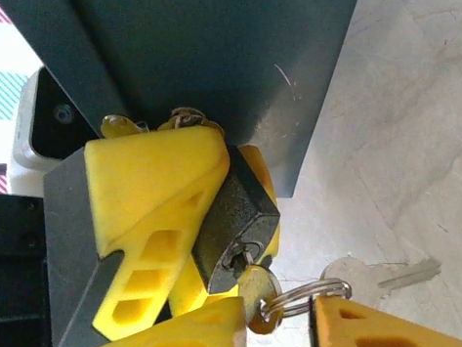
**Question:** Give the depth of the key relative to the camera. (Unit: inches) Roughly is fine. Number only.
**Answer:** 4

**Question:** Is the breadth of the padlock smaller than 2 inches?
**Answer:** yes

